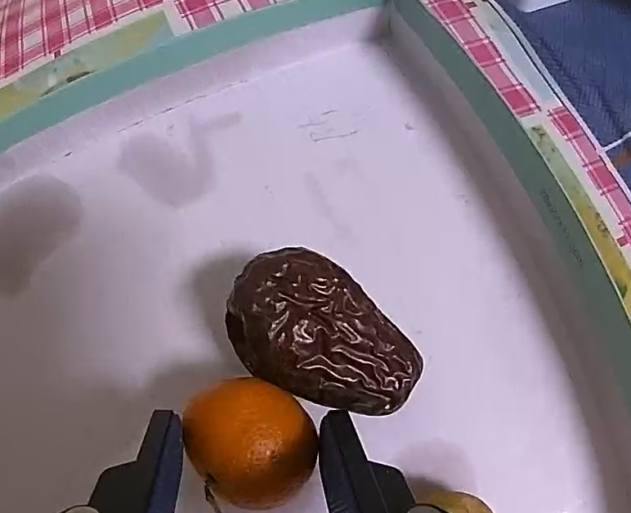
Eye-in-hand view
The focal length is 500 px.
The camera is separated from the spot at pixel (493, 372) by 14.4 cm.
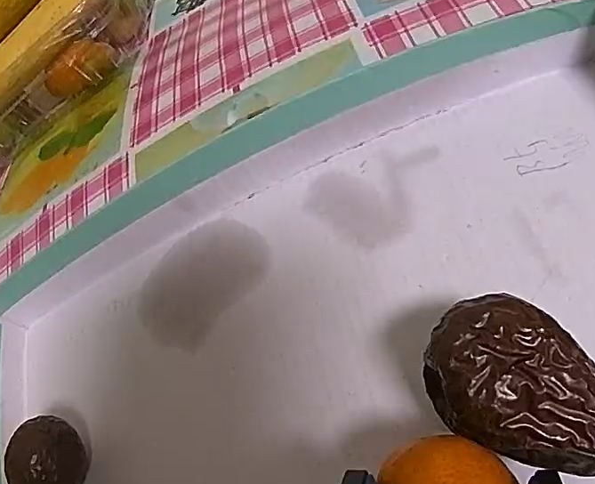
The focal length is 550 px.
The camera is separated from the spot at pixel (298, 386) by 16.4 cm.
